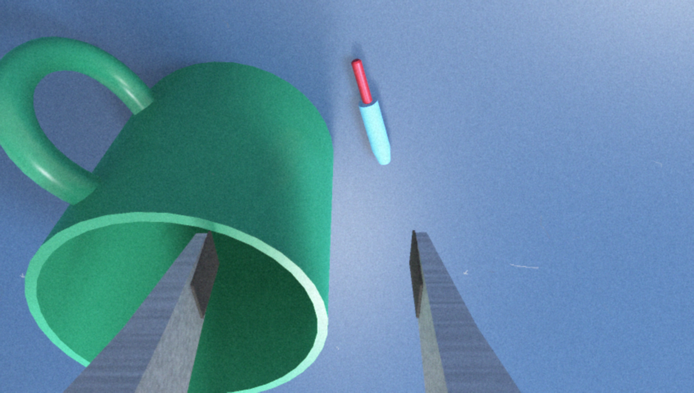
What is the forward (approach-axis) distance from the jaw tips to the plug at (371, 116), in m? Approx. 0.084 meters.
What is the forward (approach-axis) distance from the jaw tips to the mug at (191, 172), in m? Approx. 0.020 meters.
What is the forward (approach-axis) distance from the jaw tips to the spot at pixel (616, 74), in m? Approx. 0.093 meters.
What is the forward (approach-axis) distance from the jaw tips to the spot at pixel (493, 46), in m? Approx. 0.093 meters.
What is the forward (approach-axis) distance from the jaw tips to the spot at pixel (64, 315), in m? Approx. 0.009 meters.
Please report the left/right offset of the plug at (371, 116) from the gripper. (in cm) Should be 1.8 centimeters to the right.
